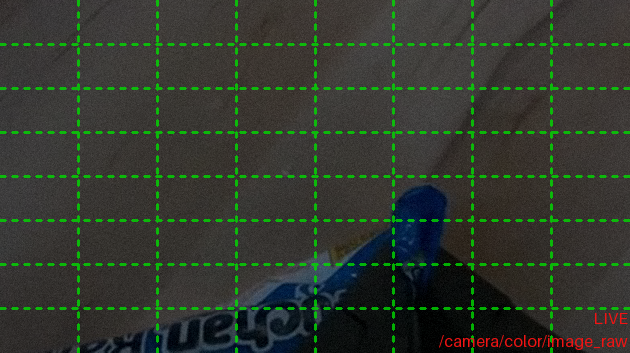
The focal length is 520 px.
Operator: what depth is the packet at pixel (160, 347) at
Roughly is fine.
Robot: Close to 118 mm.
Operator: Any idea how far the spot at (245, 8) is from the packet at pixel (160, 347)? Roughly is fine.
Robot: Around 77 mm, point to point.
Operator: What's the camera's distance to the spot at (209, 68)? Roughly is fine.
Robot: 117 mm.
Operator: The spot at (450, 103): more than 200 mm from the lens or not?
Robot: no
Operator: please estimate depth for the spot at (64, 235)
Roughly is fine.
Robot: Roughly 123 mm from the viewpoint.
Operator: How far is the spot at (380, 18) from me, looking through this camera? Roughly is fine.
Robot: 117 mm from the camera.
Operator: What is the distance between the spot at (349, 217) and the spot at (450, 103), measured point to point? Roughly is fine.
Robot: That's roughly 36 mm.
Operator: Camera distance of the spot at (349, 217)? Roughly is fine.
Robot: The depth is 124 mm.
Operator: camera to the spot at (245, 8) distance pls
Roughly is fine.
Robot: Depth: 116 mm.
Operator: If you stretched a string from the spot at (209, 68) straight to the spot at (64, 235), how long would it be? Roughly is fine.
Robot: Just about 50 mm.
